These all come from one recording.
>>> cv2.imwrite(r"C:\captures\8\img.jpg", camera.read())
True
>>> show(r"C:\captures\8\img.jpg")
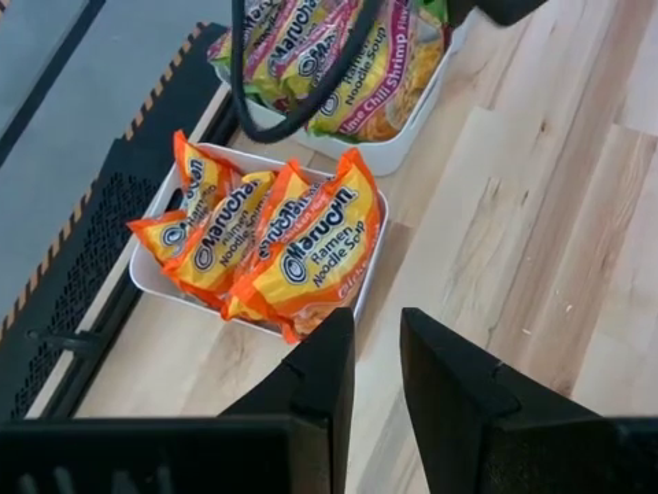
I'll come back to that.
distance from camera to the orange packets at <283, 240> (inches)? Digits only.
12.2

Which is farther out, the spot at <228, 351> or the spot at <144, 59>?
spot at <144, 59>

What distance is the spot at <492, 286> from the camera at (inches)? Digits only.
15.9

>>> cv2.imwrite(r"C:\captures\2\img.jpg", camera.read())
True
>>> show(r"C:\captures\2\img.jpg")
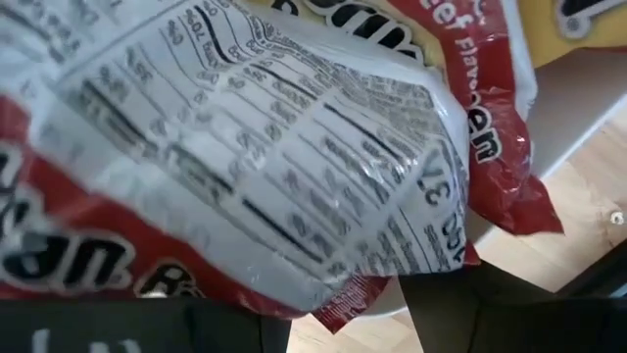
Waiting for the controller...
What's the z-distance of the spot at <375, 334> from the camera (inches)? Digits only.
8.9

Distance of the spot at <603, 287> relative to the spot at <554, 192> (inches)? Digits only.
3.4

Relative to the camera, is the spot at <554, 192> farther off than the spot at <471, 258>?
yes

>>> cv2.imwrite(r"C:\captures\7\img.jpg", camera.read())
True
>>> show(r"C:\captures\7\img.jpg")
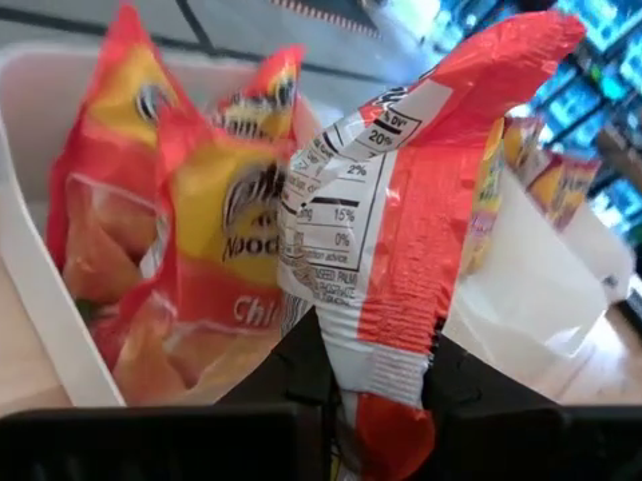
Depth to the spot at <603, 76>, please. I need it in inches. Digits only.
118.6

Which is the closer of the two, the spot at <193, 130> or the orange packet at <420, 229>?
orange packet at <420, 229>

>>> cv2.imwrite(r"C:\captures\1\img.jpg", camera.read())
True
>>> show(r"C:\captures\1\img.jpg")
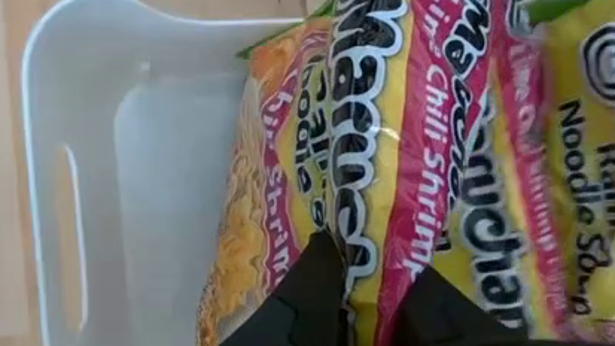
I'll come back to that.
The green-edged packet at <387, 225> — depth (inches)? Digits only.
3.2

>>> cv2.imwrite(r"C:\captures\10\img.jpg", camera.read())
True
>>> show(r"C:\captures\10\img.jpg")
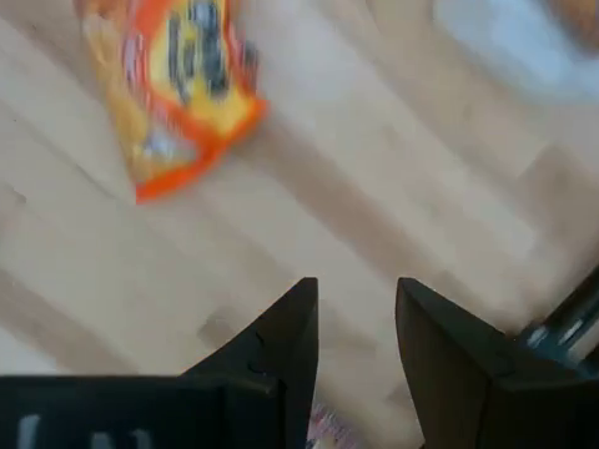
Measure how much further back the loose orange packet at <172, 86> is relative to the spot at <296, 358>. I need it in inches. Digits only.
7.2

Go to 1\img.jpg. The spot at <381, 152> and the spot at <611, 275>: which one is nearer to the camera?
spot at <381, 152>

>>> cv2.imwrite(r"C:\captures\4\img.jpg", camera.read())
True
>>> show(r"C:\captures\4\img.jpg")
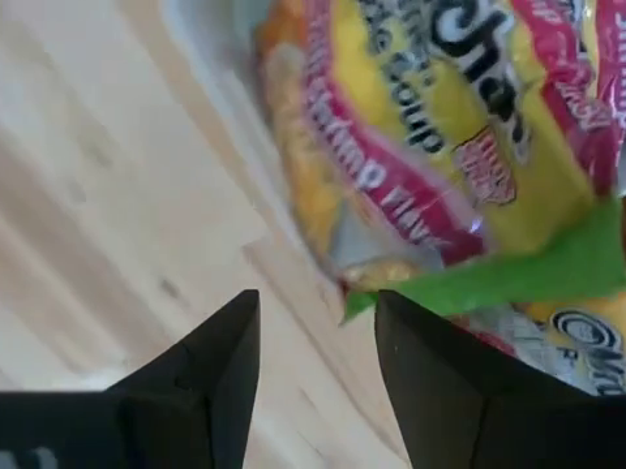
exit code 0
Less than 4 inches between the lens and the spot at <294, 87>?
no

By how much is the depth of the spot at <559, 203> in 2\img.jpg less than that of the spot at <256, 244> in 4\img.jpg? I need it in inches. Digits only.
2.6

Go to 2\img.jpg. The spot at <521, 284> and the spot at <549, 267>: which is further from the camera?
spot at <549, 267>

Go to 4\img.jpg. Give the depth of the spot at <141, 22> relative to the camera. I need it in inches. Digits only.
7.8

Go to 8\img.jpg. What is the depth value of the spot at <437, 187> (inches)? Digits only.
17.4

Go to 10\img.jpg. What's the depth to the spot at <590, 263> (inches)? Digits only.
13.1

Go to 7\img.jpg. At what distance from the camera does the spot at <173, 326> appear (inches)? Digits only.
5.2

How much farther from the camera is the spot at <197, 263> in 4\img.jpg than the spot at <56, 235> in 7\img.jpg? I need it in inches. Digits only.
3.7

